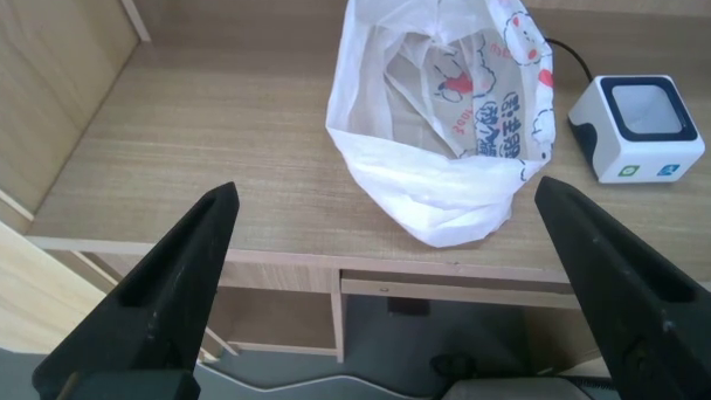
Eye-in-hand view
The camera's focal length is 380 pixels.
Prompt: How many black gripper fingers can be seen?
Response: Two

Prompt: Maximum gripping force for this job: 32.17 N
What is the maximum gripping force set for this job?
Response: 32.17 N

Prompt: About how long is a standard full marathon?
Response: A standard marathon is about 42.2 kilometres long.

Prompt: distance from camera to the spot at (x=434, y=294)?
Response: 48.6 cm

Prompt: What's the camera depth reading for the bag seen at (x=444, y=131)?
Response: 46.2 cm

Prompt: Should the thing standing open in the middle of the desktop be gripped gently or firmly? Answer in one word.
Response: Gently

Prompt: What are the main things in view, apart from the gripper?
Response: Plastic bag, boxy white device, wooden desk

